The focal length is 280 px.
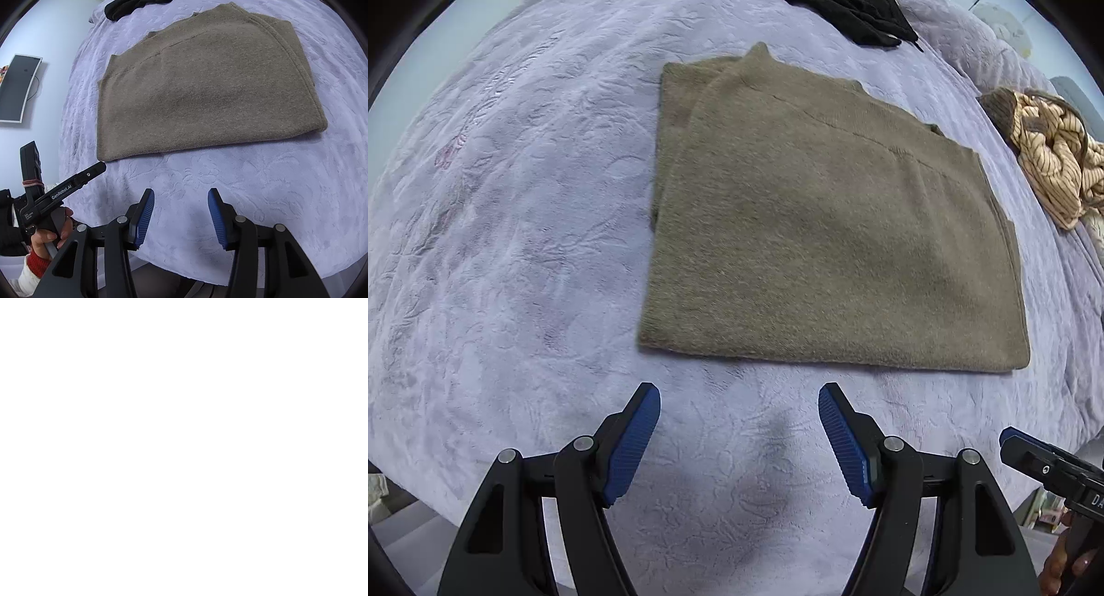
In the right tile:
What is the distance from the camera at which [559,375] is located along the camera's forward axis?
0.475ft

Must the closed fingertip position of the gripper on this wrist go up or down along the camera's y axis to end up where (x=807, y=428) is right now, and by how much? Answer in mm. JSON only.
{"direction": "down", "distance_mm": 44}

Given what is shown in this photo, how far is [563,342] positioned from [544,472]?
0.105 m

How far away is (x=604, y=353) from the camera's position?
0.154 meters

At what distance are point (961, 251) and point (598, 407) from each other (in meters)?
0.347

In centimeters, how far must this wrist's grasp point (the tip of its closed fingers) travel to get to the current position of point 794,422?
6.6

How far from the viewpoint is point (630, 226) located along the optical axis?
6.63 inches

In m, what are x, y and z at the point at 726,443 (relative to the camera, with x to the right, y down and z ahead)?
(-0.007, 0.080, 0.158)

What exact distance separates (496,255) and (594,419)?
0.449 feet

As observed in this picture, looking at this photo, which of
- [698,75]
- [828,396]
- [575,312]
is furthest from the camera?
[698,75]

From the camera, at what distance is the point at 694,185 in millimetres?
171

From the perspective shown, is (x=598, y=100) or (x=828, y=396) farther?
(x=598, y=100)

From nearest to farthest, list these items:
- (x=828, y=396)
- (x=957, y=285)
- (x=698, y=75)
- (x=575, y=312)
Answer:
(x=828, y=396) < (x=575, y=312) < (x=698, y=75) < (x=957, y=285)

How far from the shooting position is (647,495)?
0.462 ft

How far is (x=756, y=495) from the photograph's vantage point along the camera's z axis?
156mm

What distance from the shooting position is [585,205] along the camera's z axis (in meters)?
0.164

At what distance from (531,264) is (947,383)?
350 millimetres

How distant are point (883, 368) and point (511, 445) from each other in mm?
273

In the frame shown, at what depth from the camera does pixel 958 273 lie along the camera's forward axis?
0.217m

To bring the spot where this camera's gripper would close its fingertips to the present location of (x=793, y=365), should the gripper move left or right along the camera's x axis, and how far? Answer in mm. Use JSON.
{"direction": "right", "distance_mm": 36}

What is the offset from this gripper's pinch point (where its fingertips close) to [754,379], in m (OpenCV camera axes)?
(0.010, 0.008, 0.038)

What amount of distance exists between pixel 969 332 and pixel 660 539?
0.312 m

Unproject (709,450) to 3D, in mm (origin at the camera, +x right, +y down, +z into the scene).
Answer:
(-17, 84, 155)

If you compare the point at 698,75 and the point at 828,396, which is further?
the point at 698,75

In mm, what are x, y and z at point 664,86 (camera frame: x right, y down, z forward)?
(-61, -188, 178)

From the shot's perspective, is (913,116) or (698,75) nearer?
(698,75)

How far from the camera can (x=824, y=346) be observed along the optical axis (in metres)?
0.172
